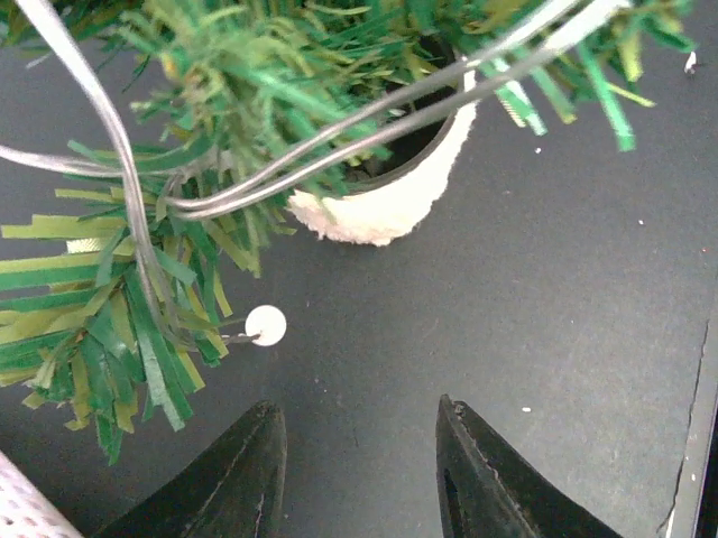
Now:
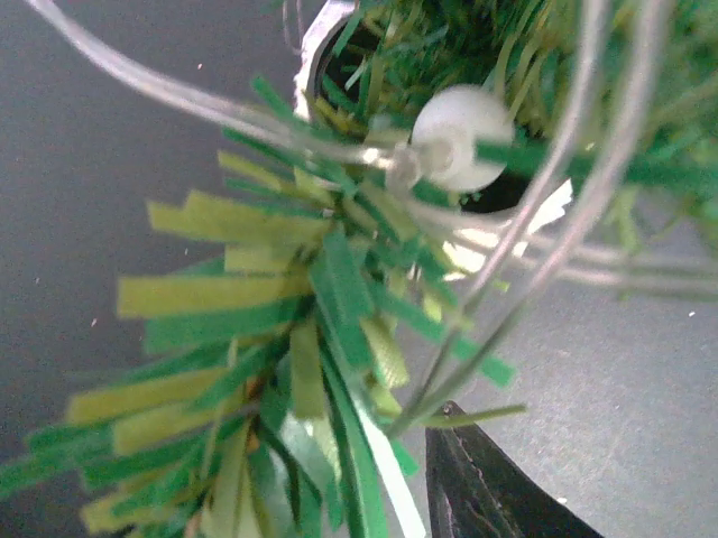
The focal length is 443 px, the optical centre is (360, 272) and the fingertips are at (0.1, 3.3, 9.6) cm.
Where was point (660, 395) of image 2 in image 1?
[614, 301]
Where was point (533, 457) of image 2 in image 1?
[495, 377]
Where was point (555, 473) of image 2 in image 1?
[517, 387]
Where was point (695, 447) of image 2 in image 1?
[651, 344]
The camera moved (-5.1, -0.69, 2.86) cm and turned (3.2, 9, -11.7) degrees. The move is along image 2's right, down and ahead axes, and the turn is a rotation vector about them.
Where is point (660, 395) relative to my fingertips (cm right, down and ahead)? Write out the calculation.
Same point in image 1: (614, 301)
Lens distortion: small
With the camera's turn undone = (614, 301) rotated by (-3.2, -9, 11.7) degrees = (518, 364)
Parallax in x = 518 - 660 = -142 px
Pixels from centre = 518 - 360 = 158 px
Depth = (focal length * move right - pixels from centre * move ahead) / parallax = (443 * (-5.1) - 158 * 2.86) / (-142) = (-2259.3 - 451.88) / (-142) = -2711.18 / (-142) = 19.1 cm
Right of the camera ~ 13.1 cm
Down from the camera ~ 5.4 cm
Offset = (right, down, depth) - fingertips = (13.1, 5.4, 19.1) - (0.1, 3.3, 9.6) = (13.0, 2.1, 9.5) cm
Between the fingers? no
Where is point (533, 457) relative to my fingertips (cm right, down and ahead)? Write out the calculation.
Same point in image 1: (495, 377)
Lens distortion: small
With the camera's turn undone = (495, 377) rotated by (-3.2, -9, 11.7) degrees = (398, 418)
Parallax in x = 398 - 533 = -135 px
Pixels from centre = 398 - 360 = 38 px
Depth = (focal length * move right - pixels from centre * move ahead) / parallax = (443 * (-5.1) - 38 * 2.86) / (-135) = (-2259.3 - 108.68) / (-135) = -2367.98 / (-135) = 17.5 cm
Right of the camera ~ 6.9 cm
Down from the camera ~ 7.5 cm
Offset = (right, down, depth) - fingertips = (6.9, 7.5, 17.5) - (0.1, 3.3, 9.6) = (6.8, 4.2, 7.9) cm
Between the fingers? no
